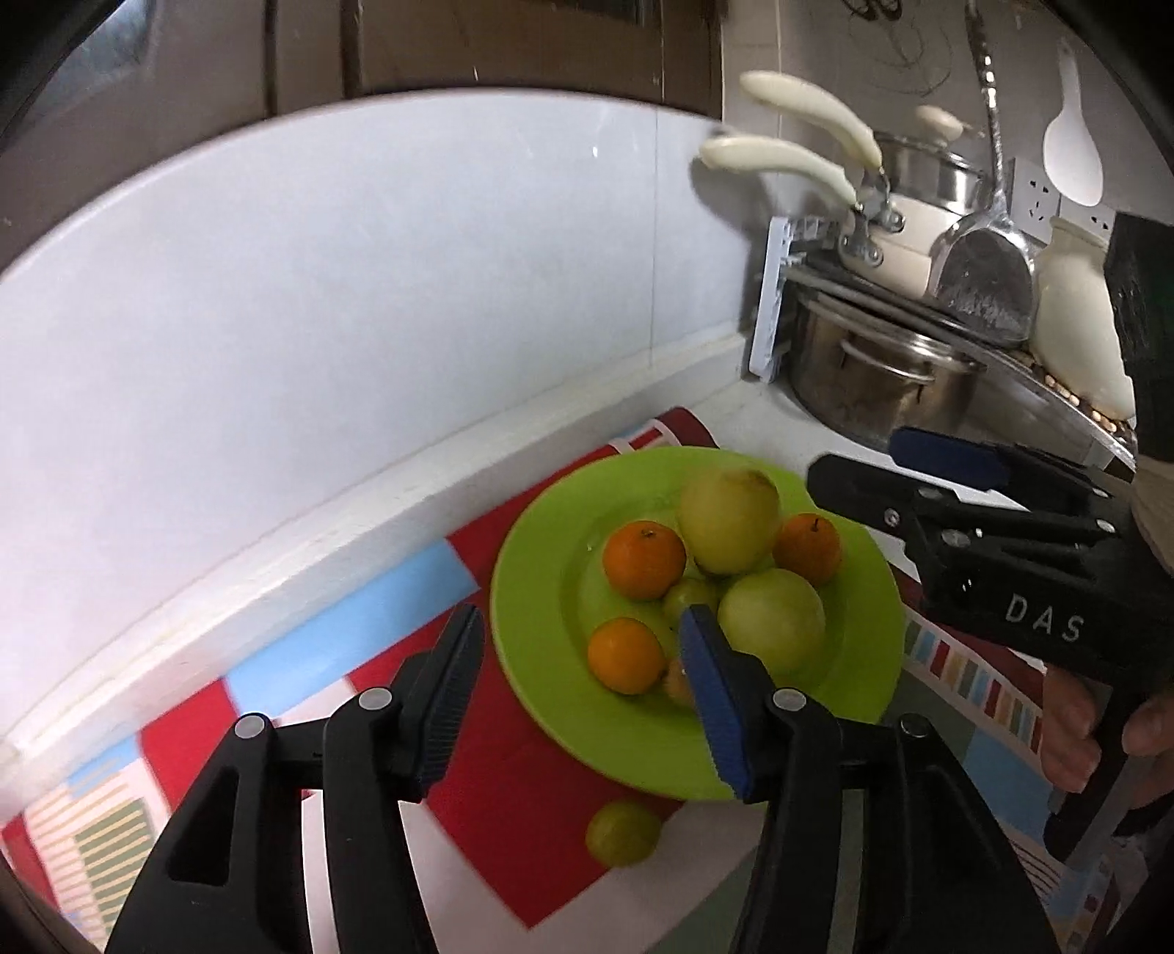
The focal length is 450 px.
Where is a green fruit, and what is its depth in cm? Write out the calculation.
Location: (727, 514)
Opposite edges: (725, 469), (733, 574)
Apparent size = sqrt((733 - 725)^2 + (574 - 469)^2) = 105 px
Physical size ≈ 4.7 cm
Depth = focal length * physical size / apparent size = 450 * 4.7 / 105 = 20.1 cm
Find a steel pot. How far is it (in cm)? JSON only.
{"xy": [866, 376], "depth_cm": 29.8}
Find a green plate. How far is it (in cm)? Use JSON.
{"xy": [552, 594], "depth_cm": 22.3}
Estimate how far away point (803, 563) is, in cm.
21.4
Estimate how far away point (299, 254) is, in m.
0.139
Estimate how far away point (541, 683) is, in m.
0.183
